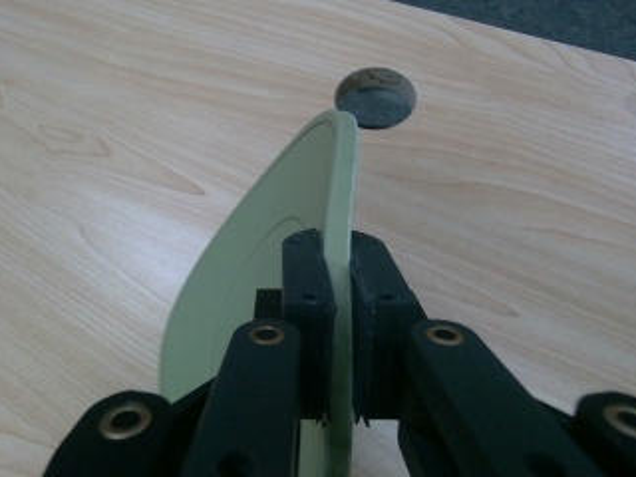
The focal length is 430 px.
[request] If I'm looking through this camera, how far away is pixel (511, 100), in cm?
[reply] Approx. 26.6 cm
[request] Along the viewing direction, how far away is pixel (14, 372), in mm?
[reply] Approx. 210 mm
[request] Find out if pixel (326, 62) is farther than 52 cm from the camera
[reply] Nope
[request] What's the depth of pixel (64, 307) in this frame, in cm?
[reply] Approx. 22.3 cm
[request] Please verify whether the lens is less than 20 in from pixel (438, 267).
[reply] Yep
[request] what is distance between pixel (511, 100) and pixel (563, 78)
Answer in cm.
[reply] Approx. 3.6 cm
